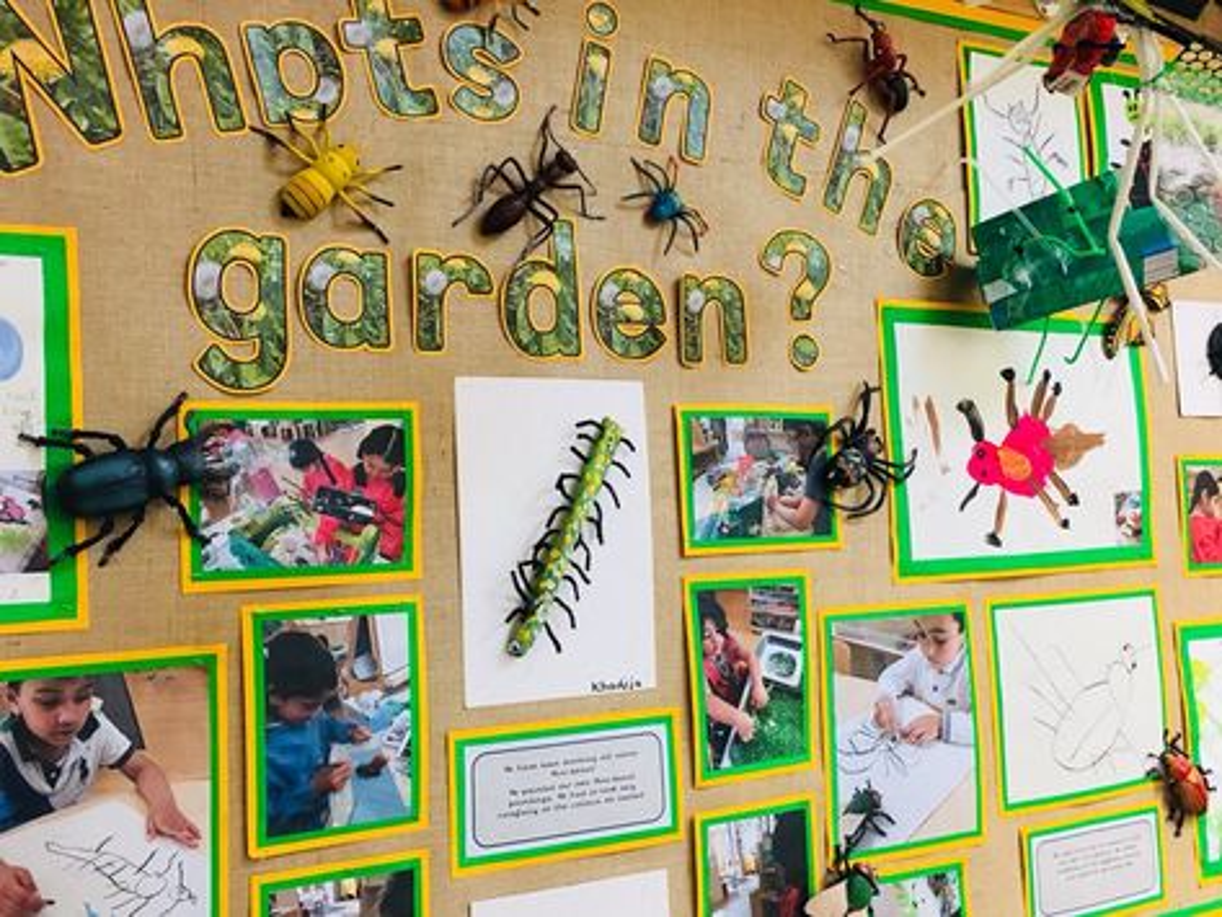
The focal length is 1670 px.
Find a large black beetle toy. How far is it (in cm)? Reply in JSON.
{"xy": [130, 479], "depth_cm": 133.1}
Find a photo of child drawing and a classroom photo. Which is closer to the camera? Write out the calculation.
Photo of child drawing: pixel (900, 727), depth ≈ 166.7 cm
Classroom photo: pixel (334, 721), depth ≈ 142.3 cm
Depths: 142.3 < 166.7
Closer to the camera: classroom photo
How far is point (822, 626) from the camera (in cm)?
162.8
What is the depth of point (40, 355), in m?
1.343
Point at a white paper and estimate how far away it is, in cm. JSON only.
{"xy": [515, 520], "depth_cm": 149.0}
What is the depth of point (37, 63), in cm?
135.0
